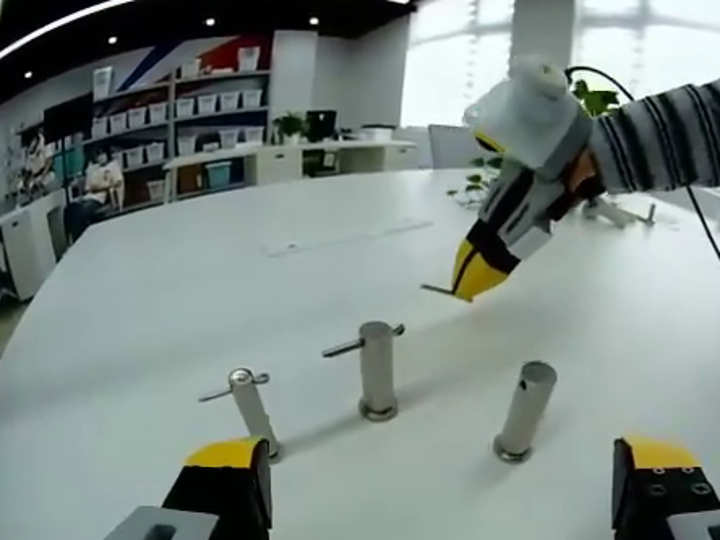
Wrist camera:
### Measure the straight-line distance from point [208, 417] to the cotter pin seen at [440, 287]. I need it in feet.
A string stretched from point [208, 417] to the cotter pin seen at [440, 287] would measure 0.9 feet.

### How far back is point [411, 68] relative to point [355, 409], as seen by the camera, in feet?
The extra depth of point [411, 68] over point [355, 409] is 12.2 feet.

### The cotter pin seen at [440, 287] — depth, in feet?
The estimated depth of the cotter pin seen at [440, 287] from the camera is 1.3 feet.

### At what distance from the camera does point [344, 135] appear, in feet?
Point [344, 135] is at a depth of 12.6 feet.

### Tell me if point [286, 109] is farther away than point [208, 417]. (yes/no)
yes

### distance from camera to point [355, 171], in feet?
Point [355, 171] is at a depth of 12.3 feet.

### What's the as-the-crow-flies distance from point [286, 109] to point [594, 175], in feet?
distance from point [286, 109] to point [594, 175] is roughly 17.8 feet

